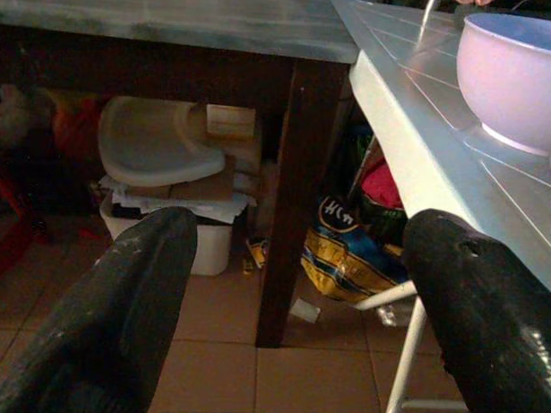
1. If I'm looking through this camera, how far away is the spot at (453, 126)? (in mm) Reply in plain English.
The distance from the camera to the spot at (453, 126) is 253mm.
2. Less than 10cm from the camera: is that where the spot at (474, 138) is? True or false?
false
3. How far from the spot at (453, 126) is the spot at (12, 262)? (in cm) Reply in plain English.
The Euclidean distance from the spot at (12, 262) to the spot at (453, 126) measures 97cm.
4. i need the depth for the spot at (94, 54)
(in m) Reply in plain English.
The distance between the lens and the spot at (94, 54) is 0.40m.
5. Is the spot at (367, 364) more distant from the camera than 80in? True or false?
false
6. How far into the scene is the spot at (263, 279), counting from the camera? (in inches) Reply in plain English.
The camera is separated from the spot at (263, 279) by 27in.
